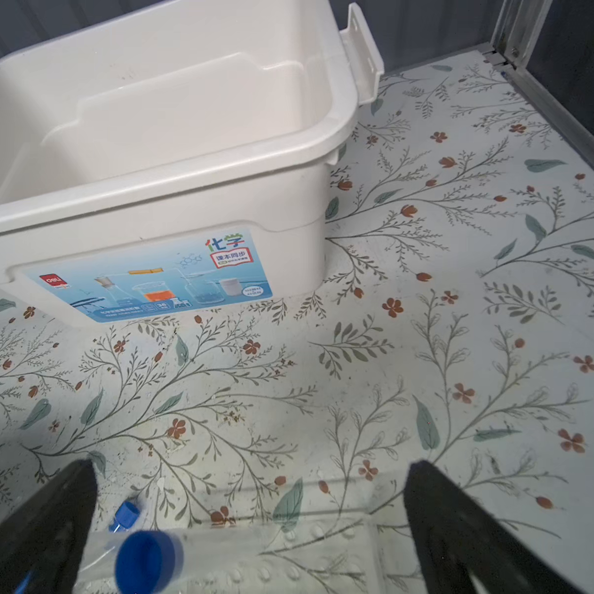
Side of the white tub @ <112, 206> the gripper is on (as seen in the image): right
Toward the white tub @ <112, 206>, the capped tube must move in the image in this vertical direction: up.
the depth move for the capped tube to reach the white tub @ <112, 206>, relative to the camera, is farther
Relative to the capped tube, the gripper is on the right.
